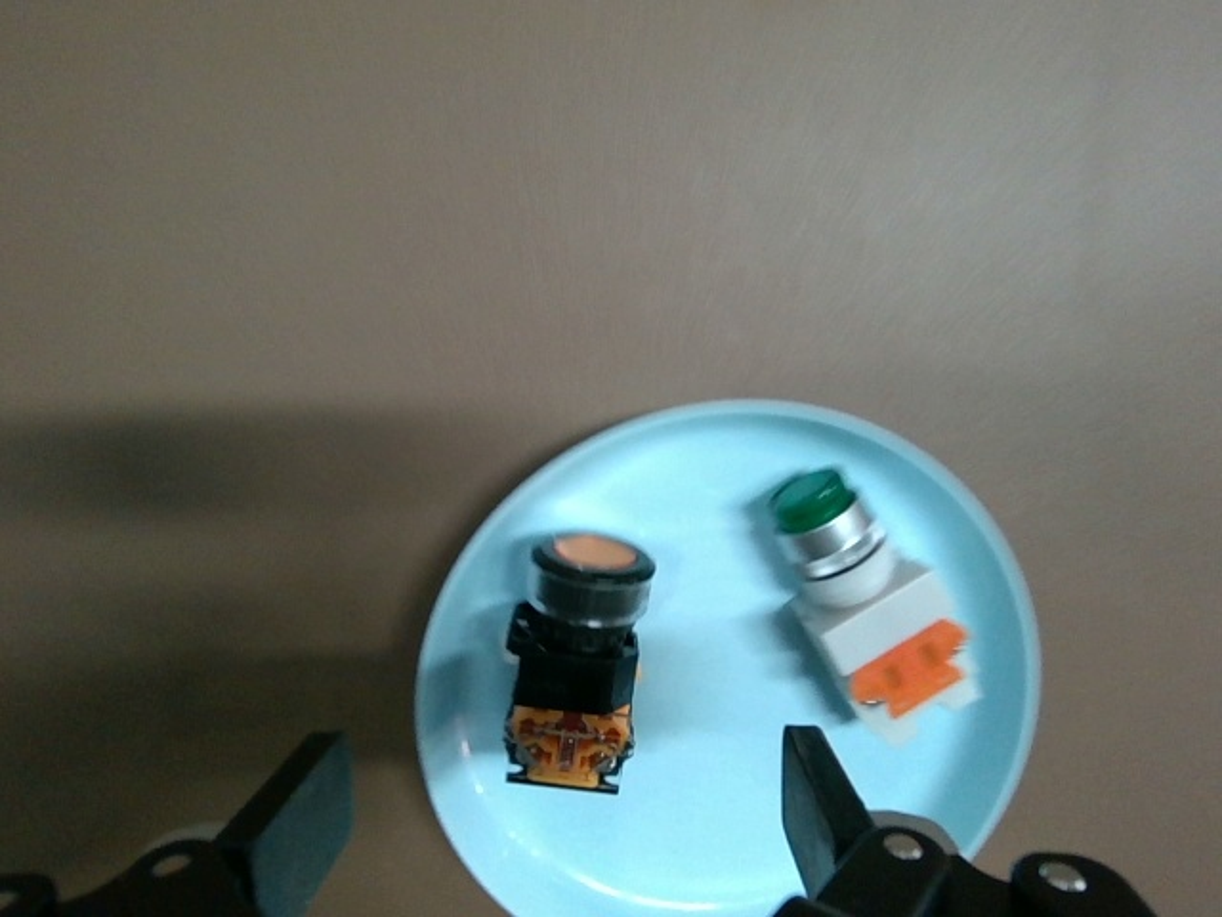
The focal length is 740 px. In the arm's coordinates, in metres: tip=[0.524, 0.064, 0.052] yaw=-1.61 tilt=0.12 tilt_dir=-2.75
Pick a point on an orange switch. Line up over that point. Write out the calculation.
Orange switch: pixel (579, 660)
Going straight down, the gripper lands at: (573, 674)
Error right in the image ~ 0.002 m
Error up in the image ~ 0.004 m
Image right, in the arm's axes = (cos(yaw), sin(yaw)) = (cos(-1.61), sin(-1.61)) = (-0.039, -0.999)
Image up, in the arm's axes = (-sin(yaw), cos(yaw)) = (0.999, -0.039)
Move = error right * image right + error up * image up = 0.002 * (-0.039, -0.999) + 0.004 * (0.999, -0.039) = (0.004, -0.002) m
Target = tip + move = (0.524, 0.064) + (0.004, -0.002) = (0.528, 0.062) m
Distance to move = sqrt(0.004**2 + (-0.002)**2) = 0.004 m
Lined up before the move (within 0.02 m)? 0.004 < 0.02, so yes
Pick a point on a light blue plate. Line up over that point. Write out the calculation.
Light blue plate: pixel (707, 478)
Going straight down, the gripper lands at: (573, 674)
Error right in the image ~ 0.040 m
Error up in the image ~ 0.047 m
Image right, in the arm's axes = (cos(yaw), sin(yaw)) = (cos(-1.61), sin(-1.61)) = (-0.039, -0.999)
Image up, in the arm's axes = (-sin(yaw), cos(yaw)) = (0.999, -0.039)
Move = error right * image right + error up * image up = 0.040 * (-0.039, -0.999) + 0.047 * (0.999, -0.039) = (0.045, -0.042) m
Target = tip + move = (0.524, 0.064) + (0.045, -0.042) = (0.569, 0.022) m
Distance to move = sqrt(0.045**2 + (-0.042)**2) = 0.062 m
Lined up before the move (within 0.02 m)? 0.062 >= 0.02, so no
